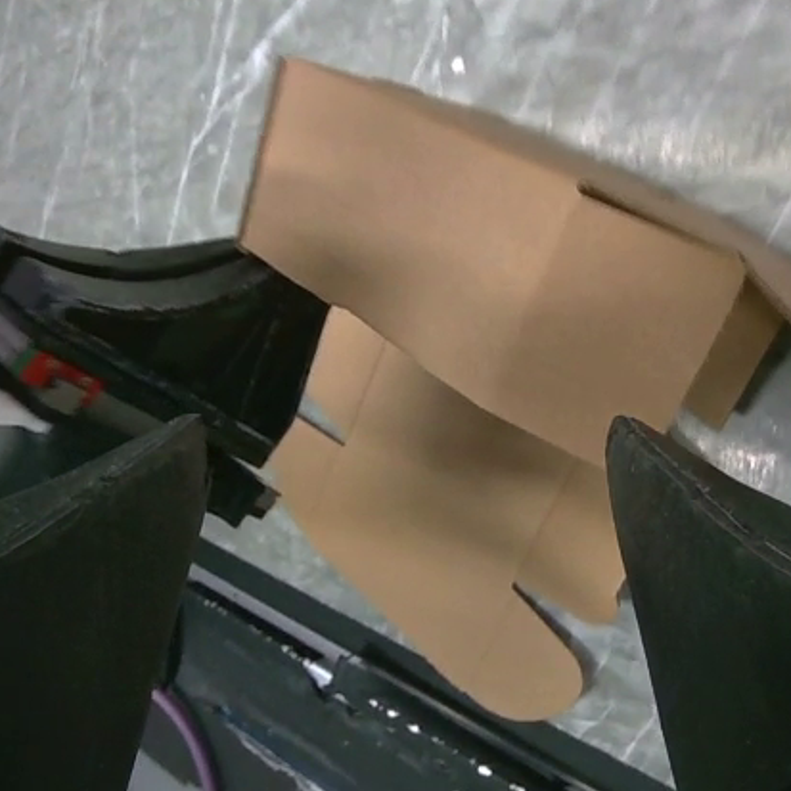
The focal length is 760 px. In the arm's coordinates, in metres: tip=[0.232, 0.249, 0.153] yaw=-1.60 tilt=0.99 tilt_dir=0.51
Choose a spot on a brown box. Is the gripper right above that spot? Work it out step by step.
Brown box: pixel (529, 293)
Where the gripper would land: (510, 411)
Offset right in the image ≈ 0.005 m
Offset up in the image ≈ 0.028 m
Image right, in the arm's axes = (cos(yaw), sin(yaw)) = (cos(-1.60), sin(-1.60)) = (-0.029, -1.000)
Image up, in the arm's axes = (-sin(yaw), cos(yaw)) = (1.000, -0.029)
Move = offset right · image right + offset up · image up = 0.005 · (-0.029, -1.000) + 0.028 · (1.000, -0.029) = (0.028, -0.006) m
Goal = tip + move = (0.232, 0.249) + (0.028, -0.006) = (0.260, 0.243) m
Distance to move = √(0.028² + (-0.006)²) = 0.029 m
Lined up (within 0.02 m)? 0.029 ≥ 0.02, so no
